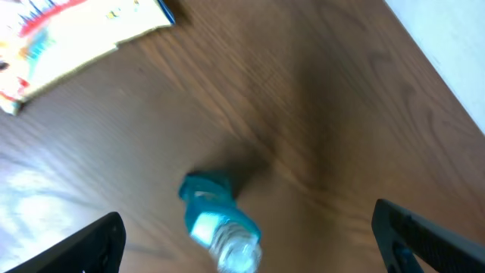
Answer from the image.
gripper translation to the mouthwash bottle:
Left by 1.3 cm, down by 7.8 cm, forward by 7.2 cm
